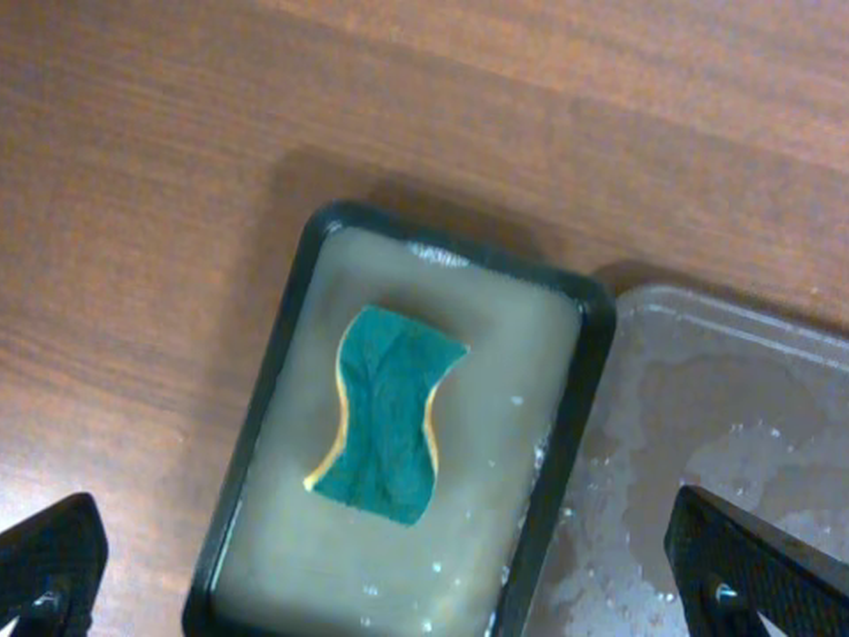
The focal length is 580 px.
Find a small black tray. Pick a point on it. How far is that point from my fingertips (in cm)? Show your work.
Where the fingertips would meet: at (384, 522), depth: about 9.5 cm
Small black tray: at (266, 383), depth: about 35.6 cm
Forward = object depth - fingertip depth = 35.6 - 9.5 = 26.1 cm
Right of the fingertips: about -7.6 cm
Down from the fingertips: about 0.6 cm
Distance = sqrt(forward^2 + right^2 + down^2) = sqrt(26.1^2 + (-7.6)^2 + 0.6^2) = 27.2 cm
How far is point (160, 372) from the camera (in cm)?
36.0
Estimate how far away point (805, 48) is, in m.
0.39
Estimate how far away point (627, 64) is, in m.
0.38
